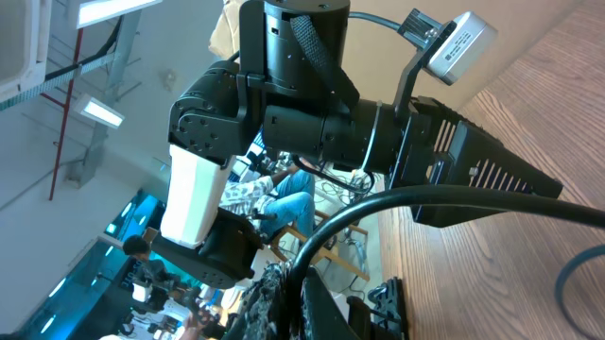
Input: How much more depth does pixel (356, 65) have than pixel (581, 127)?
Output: approximately 0.305 m
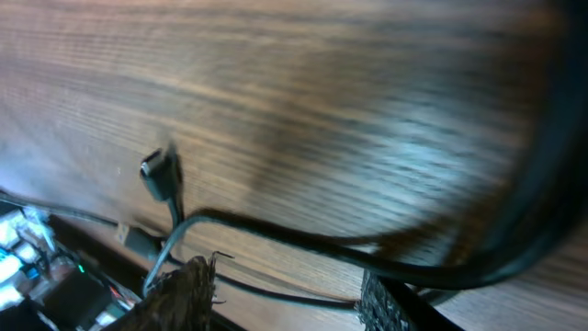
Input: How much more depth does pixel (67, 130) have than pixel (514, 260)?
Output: approximately 0.094 m
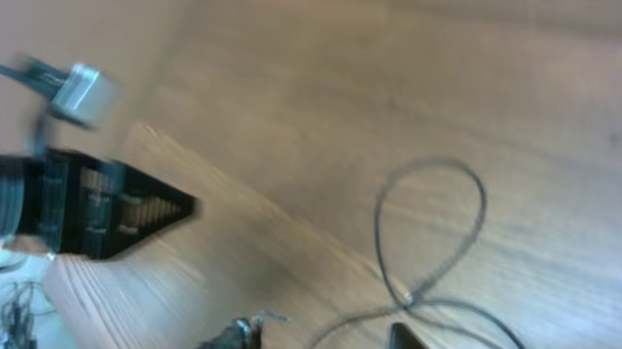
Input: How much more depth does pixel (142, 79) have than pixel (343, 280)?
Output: approximately 0.413 m
